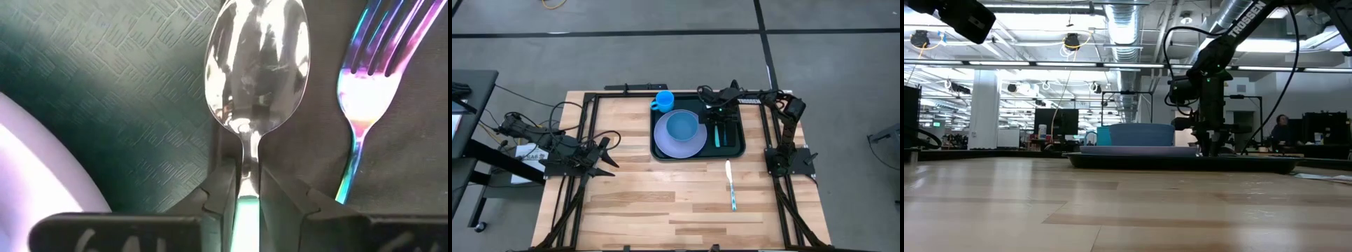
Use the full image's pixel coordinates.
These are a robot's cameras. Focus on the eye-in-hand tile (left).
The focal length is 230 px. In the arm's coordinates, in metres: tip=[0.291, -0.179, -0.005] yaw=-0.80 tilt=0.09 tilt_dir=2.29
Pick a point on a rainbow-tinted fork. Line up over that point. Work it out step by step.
Rainbow-tinted fork: pixel (364, 92)
Where the gripper would land: (247, 165)
Offset right in the picture ≈ 0.048 m
Offset up in the picture ≈ 0.036 m
Picture right, in the arm's axes = (cos(yaw), sin(yaw)) = (cos(-0.80), sin(-0.80)) = (0.697, -0.717)
Picture up, in the arm's axes = (-sin(yaw), cos(yaw)) = (0.717, 0.697)
Move = offset right · picture right + offset up · picture up = 0.048 · (0.697, -0.717) + 0.036 · (0.717, 0.697) = (0.059, -0.009) m
Target = tip + move = (0.291, -0.179) + (0.059, -0.009) = (0.350, -0.188) m
Distance to move = √(0.059² + (-0.009)²) = 0.060 m
Lined up already (within 0.02 m)? 0.060 ≥ 0.02, so no
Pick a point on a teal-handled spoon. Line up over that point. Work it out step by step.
Teal-handled spoon: pixel (258, 66)
Where the gripper would land: (247, 165)
Offset right in the picture ≈ 0.003 m
Offset up in the picture ≈ 0.046 m
Picture right, in the arm's axes = (cos(yaw), sin(yaw)) = (cos(-0.80), sin(-0.80)) = (0.697, -0.717)
Picture up, in the arm's axes = (-sin(yaw), cos(yaw)) = (0.717, 0.697)
Move = offset right · picture right + offset up · picture up = 0.003 · (0.697, -0.717) + 0.046 · (0.717, 0.697) = (0.035, 0.030) m
Target = tip + move = (0.291, -0.179) + (0.035, 0.030) = (0.326, -0.149) m
Distance to move = √(0.035² + 0.030²) = 0.046 m
Lined up already (within 0.02 m)? 0.046 ≥ 0.02, so no
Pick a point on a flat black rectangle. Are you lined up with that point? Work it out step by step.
Flat black rectangle: pixel (409, 161)
Where the gripper would land: (247, 165)
Offset right in the picture ≈ 0.075 m
Offset up in the picture ≈ 0.004 m
Picture right, in the arm's axes = (cos(yaw), sin(yaw)) = (cos(-0.80), sin(-0.80)) = (0.697, -0.717)
Picture up, in the arm's axes = (-sin(yaw), cos(yaw)) = (0.717, 0.697)
Move = offset right · picture right + offset up · picture up = 0.075 · (0.697, -0.717) + 0.004 · (0.717, 0.697) = (0.055, -0.051) m
Target = tip + move = (0.291, -0.179) + (0.055, -0.051) = (0.346, -0.230) m
Distance to move = √(0.055² + (-0.051)²) = 0.075 m
Lined up (within 0.02 m)? 0.075 ≥ 0.02, so no
